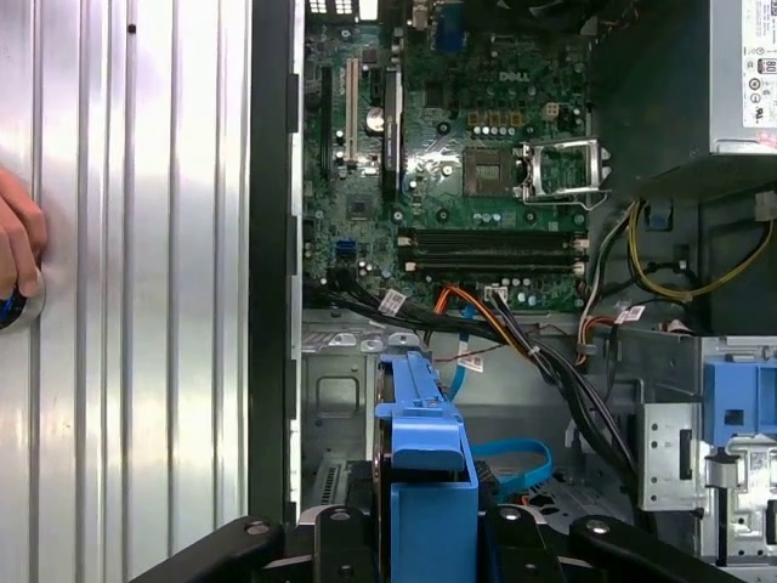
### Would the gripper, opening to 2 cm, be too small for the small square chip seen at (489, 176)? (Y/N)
Y.

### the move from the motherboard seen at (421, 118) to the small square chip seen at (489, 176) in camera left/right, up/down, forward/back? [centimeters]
Right 5.8 cm, then down 5.0 cm, then forward 0.0 cm.

